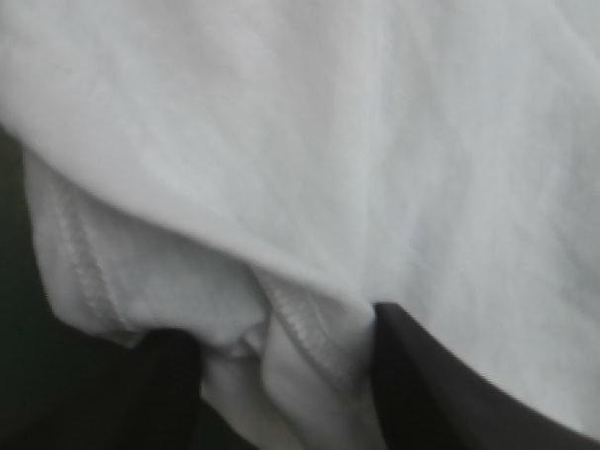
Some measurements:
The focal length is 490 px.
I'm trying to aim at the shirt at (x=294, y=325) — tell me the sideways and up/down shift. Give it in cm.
0.1 to the right; 1.0 up
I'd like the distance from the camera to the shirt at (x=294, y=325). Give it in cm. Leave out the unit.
10.8
